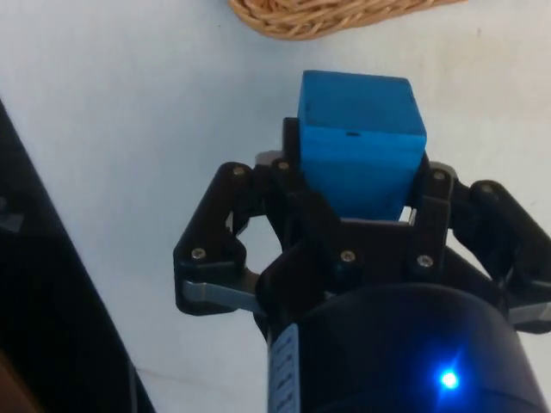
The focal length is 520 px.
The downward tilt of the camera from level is 49°.
